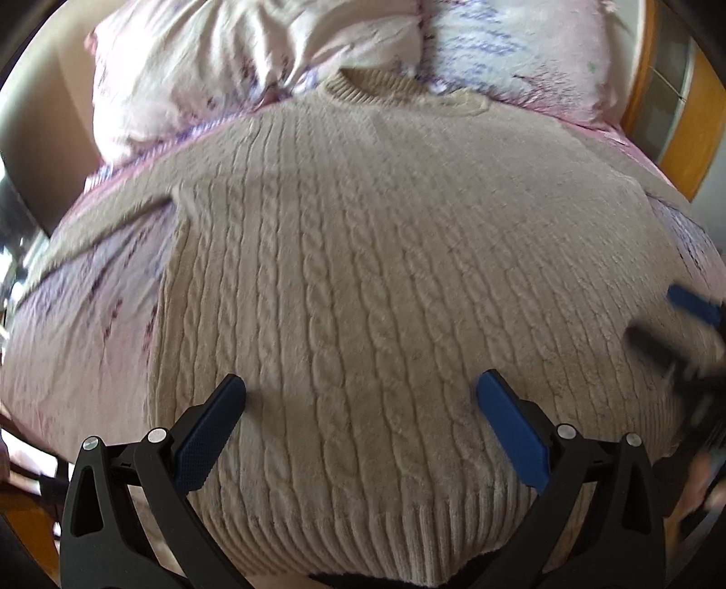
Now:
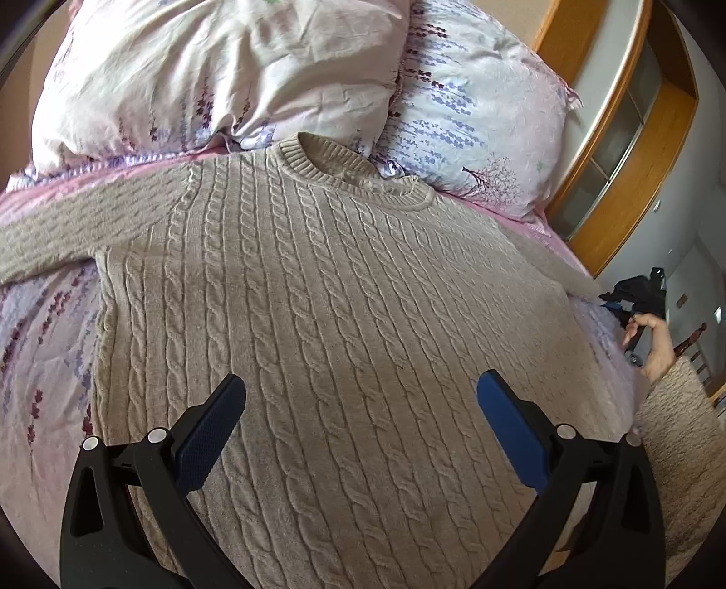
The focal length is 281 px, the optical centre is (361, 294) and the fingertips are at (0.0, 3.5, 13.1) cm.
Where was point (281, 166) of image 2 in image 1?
[331, 100]
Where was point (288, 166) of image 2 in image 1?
[338, 98]
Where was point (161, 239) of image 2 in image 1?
[228, 169]
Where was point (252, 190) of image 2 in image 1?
[307, 122]
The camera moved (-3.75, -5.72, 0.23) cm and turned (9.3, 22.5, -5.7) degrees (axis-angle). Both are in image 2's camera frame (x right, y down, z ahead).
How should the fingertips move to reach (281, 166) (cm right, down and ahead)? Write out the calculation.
Same point in image 1: (331, 100)
Lens distortion: too large to triangulate
Depth by eye ≈ 29.0 cm
Right of the camera ≈ -9.3 cm
Down from the camera ≈ -14.7 cm
Offset = (right, down, depth) − fingertips = (-9.3, -14.7, 29.0) − (0.0, 3.5, 13.1) = (-9.3, -18.2, 15.9) cm
Between the fingers? no
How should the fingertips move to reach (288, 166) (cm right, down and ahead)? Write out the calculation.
Same point in image 1: (338, 98)
Lens distortion: too large to triangulate
Depth by eye ≈ 29.2 cm
Right of the camera ≈ -8.5 cm
Down from the camera ≈ -14.8 cm
Offset = (right, down, depth) − fingertips = (-8.5, -14.8, 29.2) − (0.0, 3.5, 13.1) = (-8.5, -18.3, 16.1) cm
Between the fingers? no
